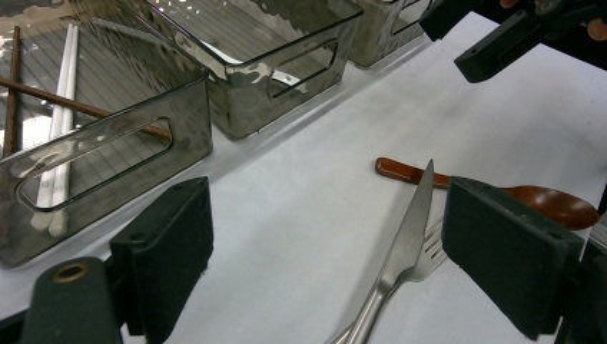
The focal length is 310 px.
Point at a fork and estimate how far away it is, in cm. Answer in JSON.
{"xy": [433, 255], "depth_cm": 22.9}
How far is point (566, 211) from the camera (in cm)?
25.3
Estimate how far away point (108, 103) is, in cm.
26.8
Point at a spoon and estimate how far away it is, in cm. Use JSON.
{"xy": [559, 205], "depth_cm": 25.5}
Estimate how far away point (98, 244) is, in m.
0.198
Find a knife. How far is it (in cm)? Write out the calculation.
Location: (405, 248)
Opposite edges: (388, 252), (414, 264)
Apparent size = sqrt((414 - 388)**2 + (264 - 252)**2) = 29 px
Physical size ~ 2.0 cm
Distance from the camera = focal length * physical size / apparent size = 310 * 2.0 / 29 = 21.4 cm
